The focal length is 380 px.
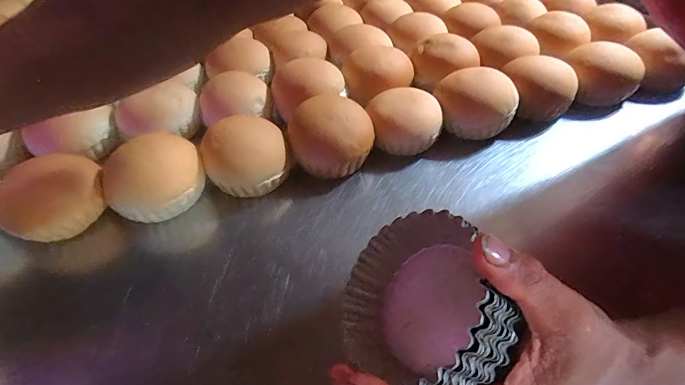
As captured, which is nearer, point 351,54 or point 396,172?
point 396,172

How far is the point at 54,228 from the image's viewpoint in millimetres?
339

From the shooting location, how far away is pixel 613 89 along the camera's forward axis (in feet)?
1.566

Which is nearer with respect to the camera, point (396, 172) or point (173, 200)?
point (173, 200)

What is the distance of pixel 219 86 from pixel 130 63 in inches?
6.88

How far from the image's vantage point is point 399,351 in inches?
9.07

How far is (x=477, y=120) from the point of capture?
428 mm

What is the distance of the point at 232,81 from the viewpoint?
45.4 cm

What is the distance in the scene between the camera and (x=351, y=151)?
390mm

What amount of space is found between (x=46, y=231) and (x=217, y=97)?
0.211 m

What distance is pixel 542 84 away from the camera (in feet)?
1.539

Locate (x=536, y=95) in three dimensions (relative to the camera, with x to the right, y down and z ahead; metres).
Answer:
(0.235, -0.118, 0.467)

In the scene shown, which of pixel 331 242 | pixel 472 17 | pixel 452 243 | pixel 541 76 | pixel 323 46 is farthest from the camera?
pixel 472 17

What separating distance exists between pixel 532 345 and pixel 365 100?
0.343 metres

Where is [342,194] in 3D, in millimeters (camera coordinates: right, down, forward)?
(0, 2, 396)

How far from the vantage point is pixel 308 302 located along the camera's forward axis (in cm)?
31.3

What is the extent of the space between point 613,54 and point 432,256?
0.427 metres

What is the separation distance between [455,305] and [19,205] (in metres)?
0.360

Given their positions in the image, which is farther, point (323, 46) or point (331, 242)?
point (323, 46)

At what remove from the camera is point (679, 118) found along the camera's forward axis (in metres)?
0.451

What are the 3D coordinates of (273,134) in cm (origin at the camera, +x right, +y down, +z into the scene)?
(-7.2, -6.1, 40.1)

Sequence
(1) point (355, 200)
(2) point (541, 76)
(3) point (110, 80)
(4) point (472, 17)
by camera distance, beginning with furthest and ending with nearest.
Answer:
(4) point (472, 17) > (2) point (541, 76) > (1) point (355, 200) > (3) point (110, 80)

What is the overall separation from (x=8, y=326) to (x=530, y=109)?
59.0cm
